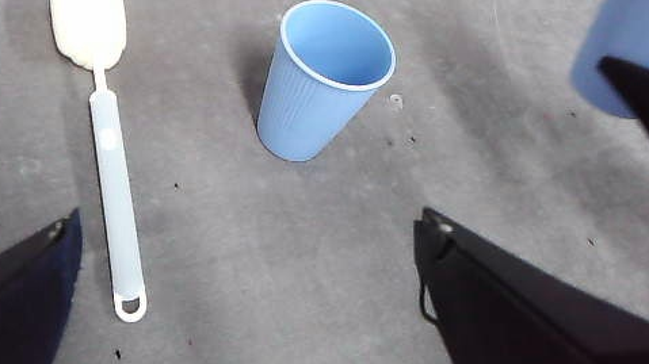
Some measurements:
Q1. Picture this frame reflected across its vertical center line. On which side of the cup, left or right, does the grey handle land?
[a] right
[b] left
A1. a

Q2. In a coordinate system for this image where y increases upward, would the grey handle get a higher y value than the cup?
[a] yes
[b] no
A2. b

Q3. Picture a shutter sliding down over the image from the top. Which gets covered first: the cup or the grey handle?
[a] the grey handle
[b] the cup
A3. b

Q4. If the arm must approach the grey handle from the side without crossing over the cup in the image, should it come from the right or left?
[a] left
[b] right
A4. a

